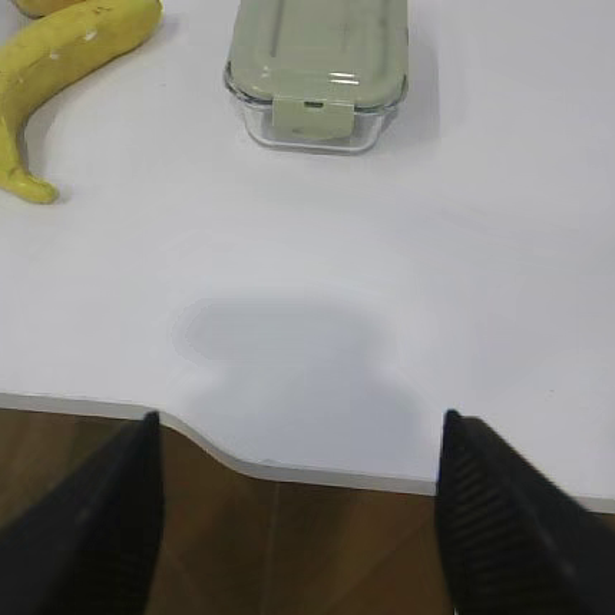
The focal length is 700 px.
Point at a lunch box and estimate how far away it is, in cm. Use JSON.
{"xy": [318, 65], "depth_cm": 39.9}
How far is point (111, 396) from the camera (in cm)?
33.9
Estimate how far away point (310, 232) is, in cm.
40.3
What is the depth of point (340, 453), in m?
0.326
